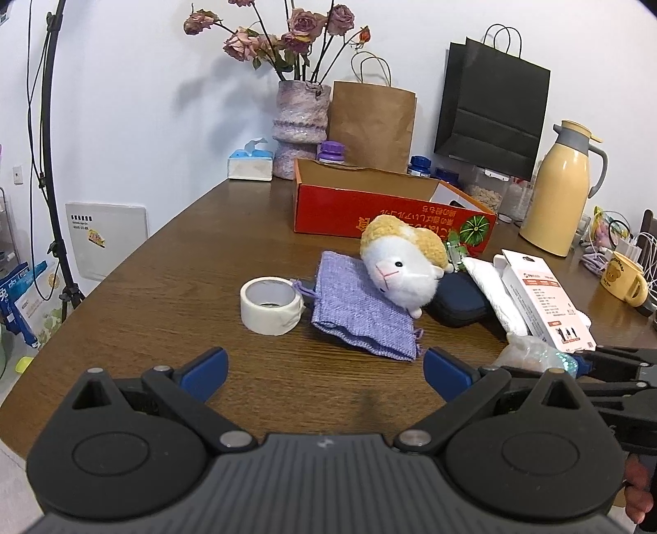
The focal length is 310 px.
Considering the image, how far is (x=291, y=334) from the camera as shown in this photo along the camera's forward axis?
0.249 m

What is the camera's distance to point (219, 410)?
174mm

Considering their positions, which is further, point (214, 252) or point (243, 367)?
point (214, 252)

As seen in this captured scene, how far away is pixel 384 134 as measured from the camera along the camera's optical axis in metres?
0.673

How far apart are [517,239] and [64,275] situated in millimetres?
1128

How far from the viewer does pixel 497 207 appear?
718mm

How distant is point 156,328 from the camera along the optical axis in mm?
226

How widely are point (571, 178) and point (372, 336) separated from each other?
2.029ft

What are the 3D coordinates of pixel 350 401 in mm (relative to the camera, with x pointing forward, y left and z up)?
(198, -16, -87)

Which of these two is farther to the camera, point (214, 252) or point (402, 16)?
point (402, 16)

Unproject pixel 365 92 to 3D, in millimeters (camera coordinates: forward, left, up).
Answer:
(638, -92, 434)

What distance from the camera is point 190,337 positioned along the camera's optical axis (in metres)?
0.226

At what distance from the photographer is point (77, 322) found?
0.683 ft

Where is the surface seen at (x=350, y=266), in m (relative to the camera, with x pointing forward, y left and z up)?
(0.321, -0.025, 0.008)

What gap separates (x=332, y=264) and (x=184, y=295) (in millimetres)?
150

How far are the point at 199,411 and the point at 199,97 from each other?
2.910ft

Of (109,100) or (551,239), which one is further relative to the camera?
(109,100)

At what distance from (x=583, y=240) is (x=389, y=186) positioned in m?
0.734

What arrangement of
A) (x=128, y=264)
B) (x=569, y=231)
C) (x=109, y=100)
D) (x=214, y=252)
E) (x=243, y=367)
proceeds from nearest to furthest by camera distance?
(x=243, y=367)
(x=128, y=264)
(x=214, y=252)
(x=569, y=231)
(x=109, y=100)

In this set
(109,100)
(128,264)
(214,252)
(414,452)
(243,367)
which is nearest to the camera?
(414,452)

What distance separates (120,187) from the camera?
2.722 ft

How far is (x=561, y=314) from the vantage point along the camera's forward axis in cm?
25.8

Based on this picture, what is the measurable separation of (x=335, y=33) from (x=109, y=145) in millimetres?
785
